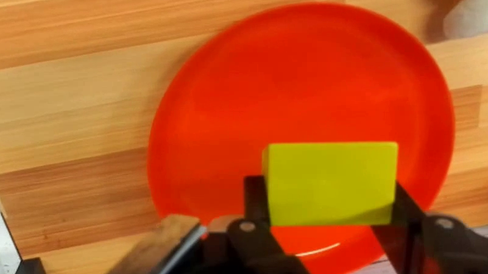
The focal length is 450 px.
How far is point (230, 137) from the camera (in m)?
0.278
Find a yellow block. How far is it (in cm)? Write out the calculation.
Location: (331, 179)
Endpoints: (267, 185), (395, 183)
Size in the image = √((395 − 267)² + (185 − 183)²) = 128 px
True size ≈ 4.2 cm
Distance from the camera = focal length × true size ÷ size in the image = 450 × 4.2 ÷ 128 = 14.8 cm
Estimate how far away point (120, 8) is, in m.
0.243
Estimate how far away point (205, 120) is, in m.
0.271
